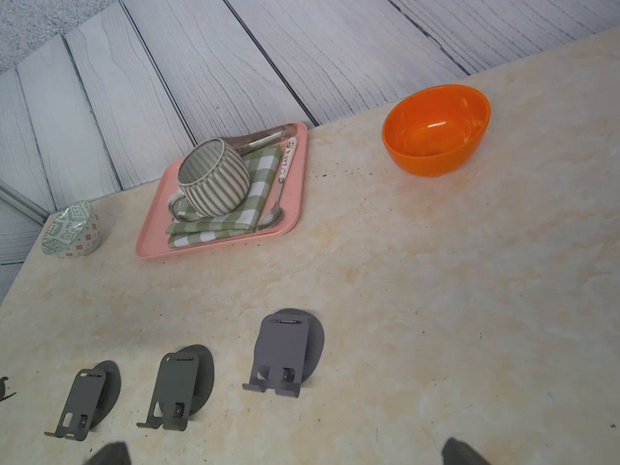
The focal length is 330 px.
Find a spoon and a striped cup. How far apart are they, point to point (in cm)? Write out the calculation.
Spoon: at (272, 216), depth ≈ 45.9 cm
Striped cup: at (214, 182), depth ≈ 44.5 cm
Difference in the image plane ≈ 8.9 cm
Depth difference = 45.9 - 44.5 = 1.4 cm
Distance = √(difference in the image plane² + depth difference²) = √(8.9² + 1.4²) = 9.0 cm
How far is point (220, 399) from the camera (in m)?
0.369
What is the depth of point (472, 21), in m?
0.405
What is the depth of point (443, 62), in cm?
44.9
